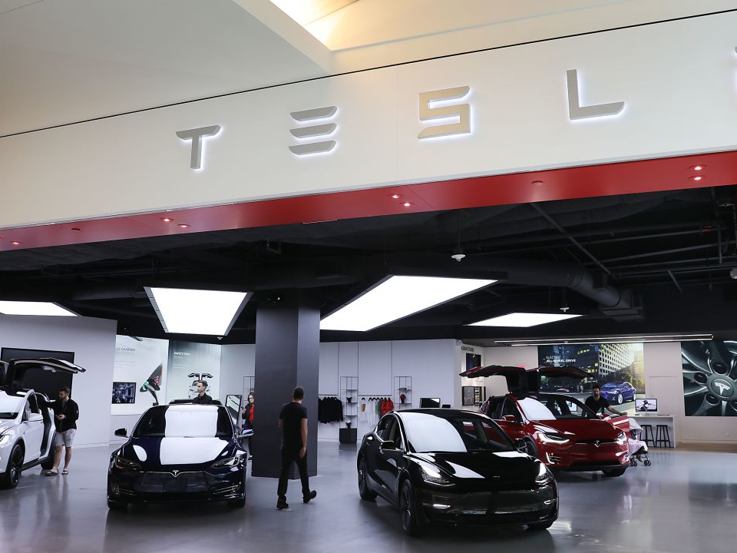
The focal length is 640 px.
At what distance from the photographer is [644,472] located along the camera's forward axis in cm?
1147

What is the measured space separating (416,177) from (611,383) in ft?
57.2

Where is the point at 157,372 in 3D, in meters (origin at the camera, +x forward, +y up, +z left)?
(21.36, -3.17, 6.98)

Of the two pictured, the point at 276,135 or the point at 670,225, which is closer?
the point at 276,135

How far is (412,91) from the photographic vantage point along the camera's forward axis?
442cm

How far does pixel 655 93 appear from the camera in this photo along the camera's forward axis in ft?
12.5

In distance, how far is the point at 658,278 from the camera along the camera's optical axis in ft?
46.7

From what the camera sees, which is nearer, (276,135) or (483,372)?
(276,135)

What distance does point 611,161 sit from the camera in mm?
3876

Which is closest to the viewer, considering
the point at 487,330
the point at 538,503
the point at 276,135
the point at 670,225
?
the point at 276,135

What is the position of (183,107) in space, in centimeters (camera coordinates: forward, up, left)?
(511, 135, 147)

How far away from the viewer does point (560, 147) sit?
3.98 meters

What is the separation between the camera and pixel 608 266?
12.7 metres

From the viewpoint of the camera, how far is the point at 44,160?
5.55 meters

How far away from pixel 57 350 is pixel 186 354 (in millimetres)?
6445

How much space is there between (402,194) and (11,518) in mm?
6109

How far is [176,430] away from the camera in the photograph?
326 inches

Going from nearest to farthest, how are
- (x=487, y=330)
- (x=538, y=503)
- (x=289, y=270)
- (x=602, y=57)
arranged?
(x=602, y=57) < (x=538, y=503) < (x=289, y=270) < (x=487, y=330)

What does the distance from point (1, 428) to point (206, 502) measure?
3.81 metres

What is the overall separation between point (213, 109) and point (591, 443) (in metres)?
8.17

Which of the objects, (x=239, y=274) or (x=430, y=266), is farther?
(x=239, y=274)

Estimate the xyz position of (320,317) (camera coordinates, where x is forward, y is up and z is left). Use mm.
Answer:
(12588, -807, 938)

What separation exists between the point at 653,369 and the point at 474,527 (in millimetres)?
14494
